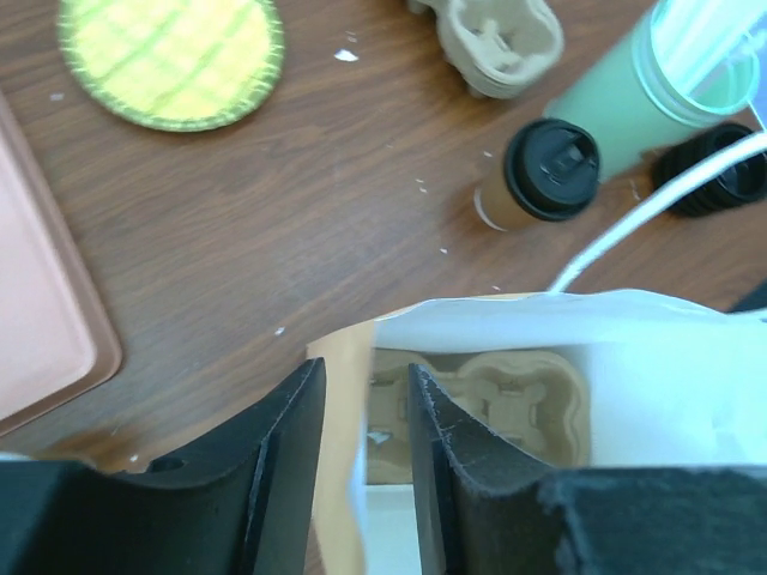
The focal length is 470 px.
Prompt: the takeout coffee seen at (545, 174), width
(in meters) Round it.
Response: Somewhere near 0.08 m.

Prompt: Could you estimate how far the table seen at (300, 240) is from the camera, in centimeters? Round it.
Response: Roughly 43 cm.

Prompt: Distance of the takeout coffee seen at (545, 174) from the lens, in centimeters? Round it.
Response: 38 cm.

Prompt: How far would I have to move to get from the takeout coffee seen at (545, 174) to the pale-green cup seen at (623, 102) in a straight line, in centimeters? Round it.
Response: I get 10 cm.

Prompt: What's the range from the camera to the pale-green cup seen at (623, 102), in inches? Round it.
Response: Maybe 16 in.

